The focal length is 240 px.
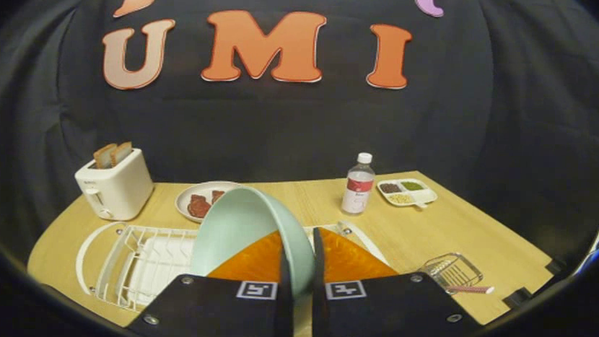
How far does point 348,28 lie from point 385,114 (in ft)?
1.111

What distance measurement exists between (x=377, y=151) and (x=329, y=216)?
0.363 metres

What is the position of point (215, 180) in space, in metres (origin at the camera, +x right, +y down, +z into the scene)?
(-0.276, 0.047, 0.744)

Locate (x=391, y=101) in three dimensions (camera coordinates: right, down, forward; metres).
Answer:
(0.305, -0.248, 0.708)

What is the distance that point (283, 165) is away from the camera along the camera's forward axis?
75.2 centimetres

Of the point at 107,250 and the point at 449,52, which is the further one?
the point at 449,52

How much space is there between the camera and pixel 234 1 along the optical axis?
48.6 cm

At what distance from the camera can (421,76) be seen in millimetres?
679

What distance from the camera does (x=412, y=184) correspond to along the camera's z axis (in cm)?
68.3

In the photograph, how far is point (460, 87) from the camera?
713 millimetres

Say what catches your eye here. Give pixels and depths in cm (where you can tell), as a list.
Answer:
- spoon (470, 289)
- plate (242, 232)
- rack (145, 257): 35.3 cm
- table (441, 225): 50.0 cm
- food dish (199, 201): 55.2 cm

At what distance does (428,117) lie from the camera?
760 millimetres

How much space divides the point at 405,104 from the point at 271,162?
19.76 inches

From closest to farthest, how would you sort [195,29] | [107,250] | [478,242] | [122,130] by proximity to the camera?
[107,250] → [478,242] → [195,29] → [122,130]

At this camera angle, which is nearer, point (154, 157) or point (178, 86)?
point (178, 86)

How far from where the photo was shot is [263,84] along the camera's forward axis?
0.622 meters

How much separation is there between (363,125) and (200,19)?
629mm

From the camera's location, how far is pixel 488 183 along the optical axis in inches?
32.53
